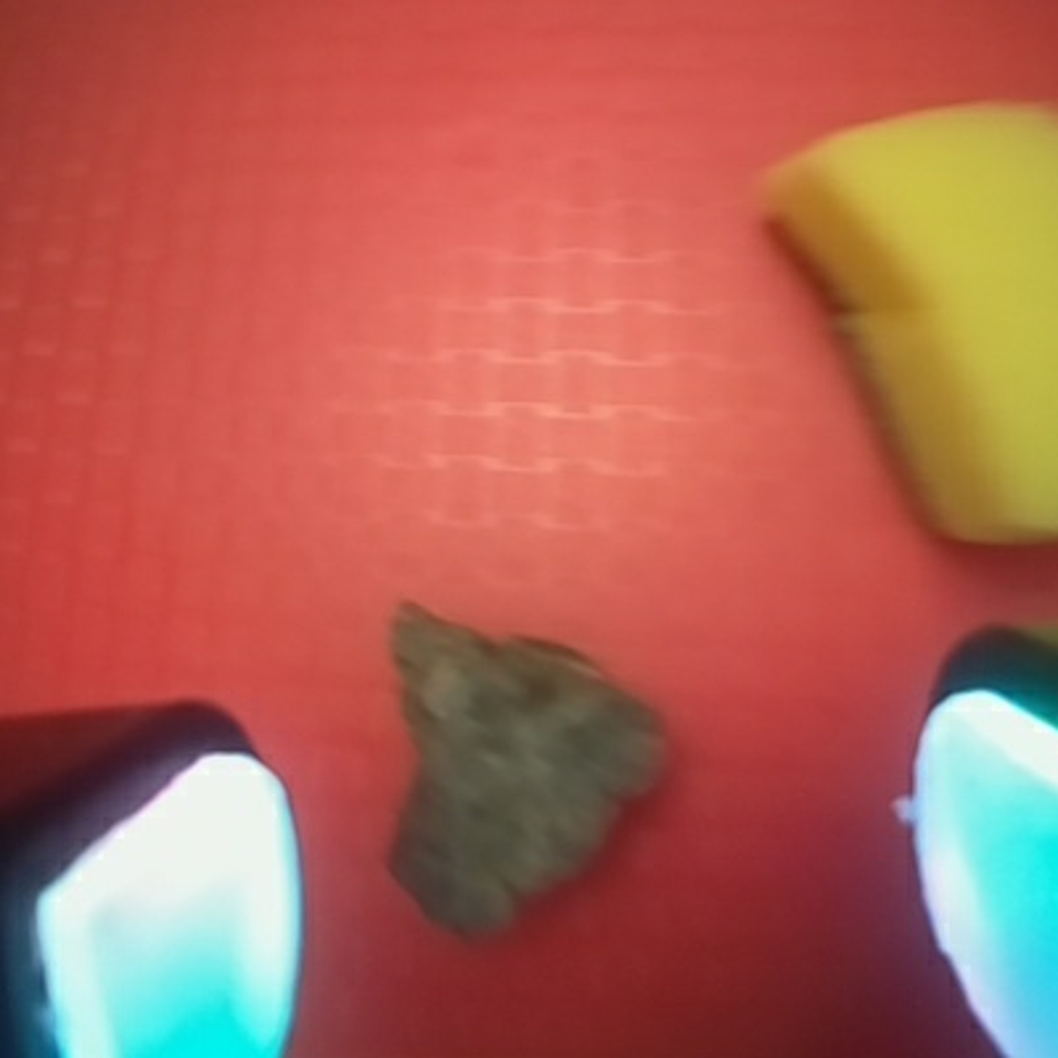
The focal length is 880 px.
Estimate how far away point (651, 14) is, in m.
0.15
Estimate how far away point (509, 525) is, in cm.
13.1
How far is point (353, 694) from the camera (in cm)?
12.8
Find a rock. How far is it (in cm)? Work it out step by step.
Pixel: (514, 765)
Opposite edges: (412, 770), (661, 767)
Apparent span = sqrt((661 - 412)**2 + (770 - 767)**2) = 249 px
True span ~ 2.9 cm
Depth = focal length * true span / apparent span = 880 * 2.9 / 249 = 10.2 cm
